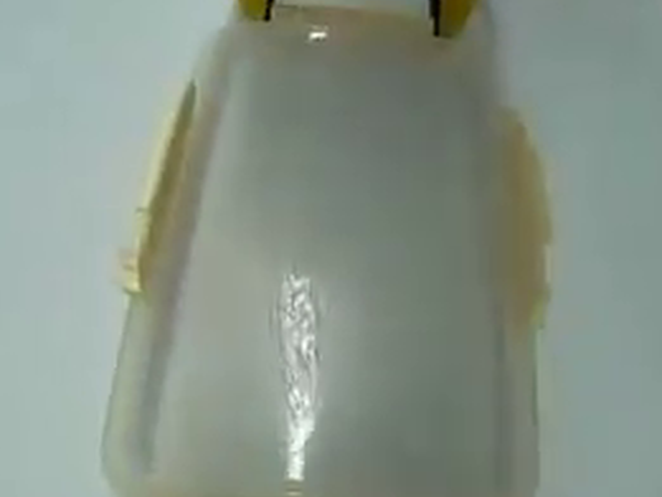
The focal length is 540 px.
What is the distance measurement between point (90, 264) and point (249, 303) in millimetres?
52

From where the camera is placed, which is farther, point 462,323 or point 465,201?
point 465,201

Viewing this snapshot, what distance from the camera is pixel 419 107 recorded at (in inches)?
7.31

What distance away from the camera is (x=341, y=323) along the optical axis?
0.14m

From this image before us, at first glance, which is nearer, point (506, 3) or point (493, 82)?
point (493, 82)

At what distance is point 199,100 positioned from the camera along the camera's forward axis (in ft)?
0.61

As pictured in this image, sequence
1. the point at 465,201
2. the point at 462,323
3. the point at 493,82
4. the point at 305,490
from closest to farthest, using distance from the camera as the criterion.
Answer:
the point at 305,490 → the point at 462,323 → the point at 465,201 → the point at 493,82

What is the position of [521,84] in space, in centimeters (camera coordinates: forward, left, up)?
(19.7, -7.5, 6.6)

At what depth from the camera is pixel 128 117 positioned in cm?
18.2

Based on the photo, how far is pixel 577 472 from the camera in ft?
0.42

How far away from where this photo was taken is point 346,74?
192 millimetres

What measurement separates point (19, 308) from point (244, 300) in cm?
7.2

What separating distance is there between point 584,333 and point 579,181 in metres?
0.06

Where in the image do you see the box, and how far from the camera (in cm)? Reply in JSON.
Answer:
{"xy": [325, 290], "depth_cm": 15.0}

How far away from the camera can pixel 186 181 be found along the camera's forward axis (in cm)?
16.7

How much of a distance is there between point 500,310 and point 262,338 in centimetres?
6.8

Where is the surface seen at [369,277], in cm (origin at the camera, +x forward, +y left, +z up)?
(15.2, -1.1, -0.8)

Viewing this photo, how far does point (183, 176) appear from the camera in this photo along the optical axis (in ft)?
0.55
